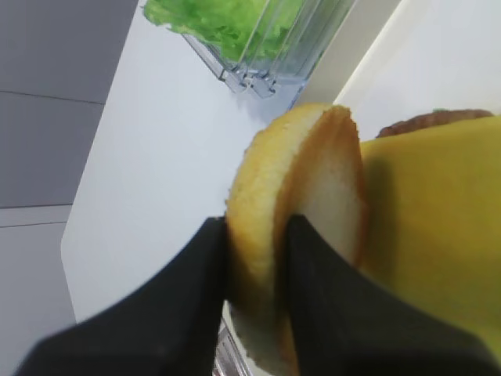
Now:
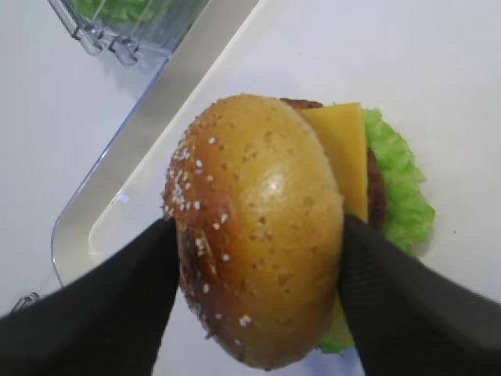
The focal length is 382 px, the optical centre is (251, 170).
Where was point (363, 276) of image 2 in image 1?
on the gripper
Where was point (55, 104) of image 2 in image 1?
[194, 139]
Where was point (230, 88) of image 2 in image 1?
[366, 105]
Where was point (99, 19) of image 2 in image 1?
[244, 60]
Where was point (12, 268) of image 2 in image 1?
hidden
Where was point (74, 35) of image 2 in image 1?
[220, 77]
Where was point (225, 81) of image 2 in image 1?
[359, 99]
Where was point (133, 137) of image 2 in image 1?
hidden
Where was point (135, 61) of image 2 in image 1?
[273, 92]
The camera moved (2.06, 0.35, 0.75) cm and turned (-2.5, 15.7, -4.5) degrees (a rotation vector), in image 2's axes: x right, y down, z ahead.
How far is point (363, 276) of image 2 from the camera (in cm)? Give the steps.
In image 1: it moves with the camera, so can't triangulate
Depth by eye: about 9.5 cm
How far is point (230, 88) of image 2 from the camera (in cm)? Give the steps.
In image 1: (366, 105)
Lens distortion: small
Without the rotation = (366, 105) rotated by (2.5, -15.7, 4.5) degrees = (264, 96)
Disparity in x = 264 - 230 = 34 px
Pixels from centre = 264 - 251 = 13 px
Depth = (focal length * move right - pixels from centre * move ahead) / disparity = (382 * 2.06 - 13 * 0.75) / 34 = (786.92 - 9.75) / 34 = 777.17 / 34 = 22.9 cm
